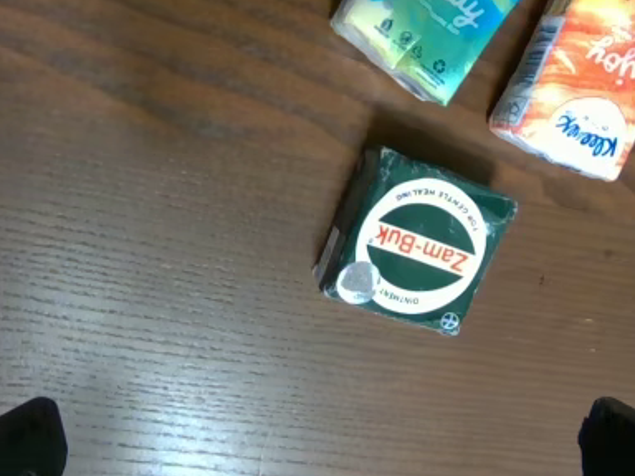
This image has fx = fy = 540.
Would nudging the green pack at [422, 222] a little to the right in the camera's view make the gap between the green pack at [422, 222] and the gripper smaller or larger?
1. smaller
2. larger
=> 2
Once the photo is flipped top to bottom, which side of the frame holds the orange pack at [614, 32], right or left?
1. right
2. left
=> 1
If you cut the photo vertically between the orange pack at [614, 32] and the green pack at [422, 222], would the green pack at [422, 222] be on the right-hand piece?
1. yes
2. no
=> 2
